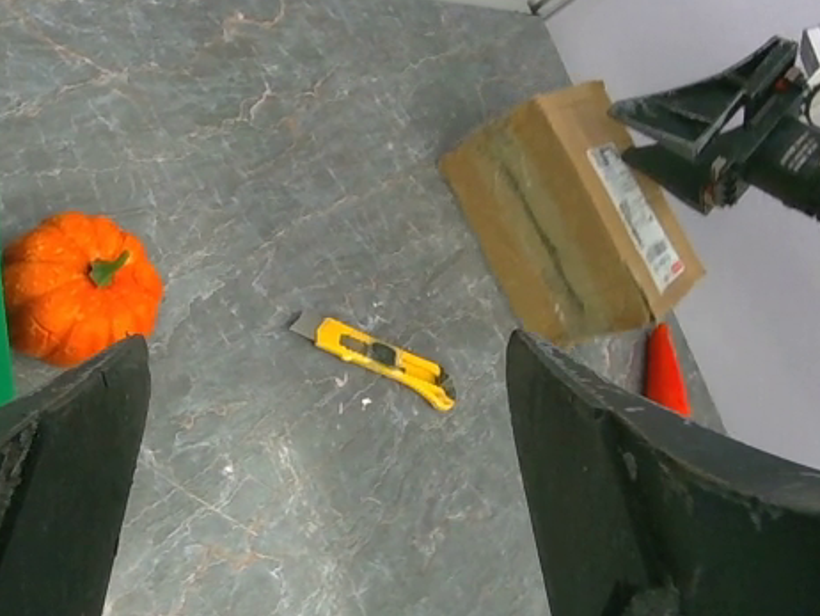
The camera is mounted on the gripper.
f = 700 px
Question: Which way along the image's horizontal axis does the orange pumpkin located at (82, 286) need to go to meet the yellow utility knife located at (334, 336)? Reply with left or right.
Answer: Right.

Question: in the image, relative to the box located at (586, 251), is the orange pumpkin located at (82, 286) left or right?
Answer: Left.

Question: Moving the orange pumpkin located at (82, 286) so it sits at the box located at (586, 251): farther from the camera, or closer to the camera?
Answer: Farther.

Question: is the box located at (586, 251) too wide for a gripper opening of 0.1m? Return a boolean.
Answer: True

